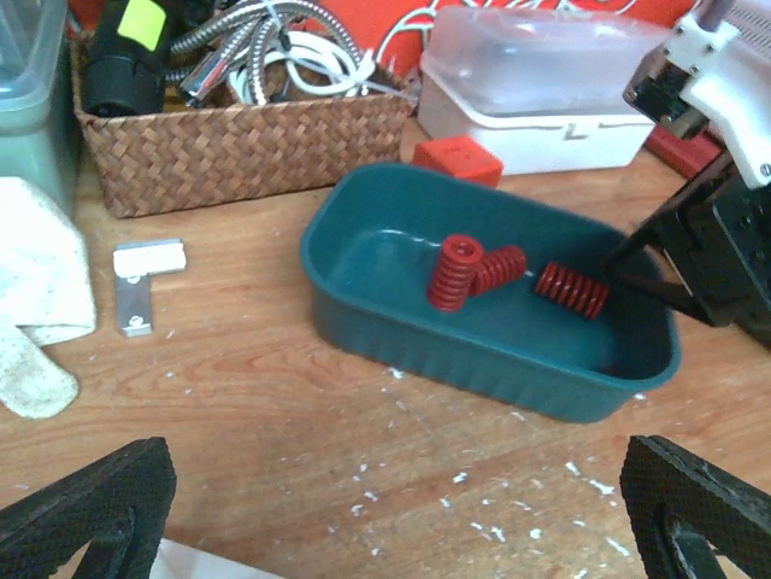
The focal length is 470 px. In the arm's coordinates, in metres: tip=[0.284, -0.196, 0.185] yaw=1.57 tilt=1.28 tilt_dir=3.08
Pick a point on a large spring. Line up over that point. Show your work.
Large spring: pixel (563, 286)
Where the gripper would land: below the picture
Error right in the picture ≈ 0.156 m
Error up in the picture ≈ 0.229 m
Picture right, in the arm's axes = (cos(yaw), sin(yaw)) = (cos(1.57), sin(1.57)) = (0.001, 1.000)
Picture up, in the arm's axes = (-sin(yaw), cos(yaw)) = (-1.000, 0.001)
Move = error right * picture right + error up * picture up = 0.156 * (0.001, 1.000) + 0.229 * (-1.000, 0.001) = (-0.229, 0.156) m
Goal = tip + move = (0.284, -0.196) + (-0.229, 0.156) = (0.055, -0.040) m
Length of the move = sqrt((-0.229)^2 + 0.156^2) = 0.277 m
Lined up to begin with (within 0.02 m)? 0.277 >= 0.02, so no
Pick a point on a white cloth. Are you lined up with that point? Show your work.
White cloth: pixel (46, 298)
Where the gripper would land: below the picture
Error right in the picture ≈ -0.191 m
Error up in the picture ≈ 0.157 m
Picture right, in the arm's axes = (cos(yaw), sin(yaw)) = (cos(1.57), sin(1.57)) = (0.001, 1.000)
Picture up, in the arm's axes = (-sin(yaw), cos(yaw)) = (-1.000, 0.001)
Move = error right * picture right + error up * picture up = -0.191 * (0.001, 1.000) + 0.157 * (-1.000, 0.001) = (-0.157, -0.191) m
Goal = tip + move = (0.284, -0.196) + (-0.157, -0.191) = (0.127, -0.387) m
Length of the move = sqrt((-0.157)^2 + (-0.191)^2) = 0.247 m
Lined up (within 0.02 m)? 0.247 >= 0.02, so no
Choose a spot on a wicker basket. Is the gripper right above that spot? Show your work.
Wicker basket: pixel (164, 162)
Where the gripper would land: below the picture
Error right in the picture ≈ -0.159 m
Error up in the picture ≈ 0.278 m
Picture right, in the arm's axes = (cos(yaw), sin(yaw)) = (cos(1.57), sin(1.57)) = (0.001, 1.000)
Picture up, in the arm's axes = (-sin(yaw), cos(yaw)) = (-1.000, 0.001)
Move = error right * picture right + error up * picture up = -0.159 * (0.001, 1.000) + 0.278 * (-1.000, 0.001) = (-0.278, -0.159) m
Goal = tip + move = (0.284, -0.196) + (-0.278, -0.159) = (0.006, -0.355) m
Length of the move = sqrt((-0.278)^2 + (-0.159)^2) = 0.320 m
Lined up (within 0.02 m)? 0.320 >= 0.02, so no
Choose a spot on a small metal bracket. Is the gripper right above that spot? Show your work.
Small metal bracket: pixel (142, 259)
Where the gripper would land: below the picture
Error right in the picture ≈ -0.157 m
Error up in the picture ≈ 0.212 m
Picture right, in the arm's axes = (cos(yaw), sin(yaw)) = (cos(1.57), sin(1.57)) = (0.001, 1.000)
Picture up, in the arm's axes = (-sin(yaw), cos(yaw)) = (-1.000, 0.001)
Move = error right * picture right + error up * picture up = -0.157 * (0.001, 1.000) + 0.212 * (-1.000, 0.001) = (-0.212, -0.157) m
Goal = tip + move = (0.284, -0.196) + (-0.212, -0.157) = (0.072, -0.353) m
Length of the move = sqrt((-0.212)^2 + (-0.157)^2) = 0.264 m
Lined up (within 0.02 m)? 0.264 >= 0.02, so no
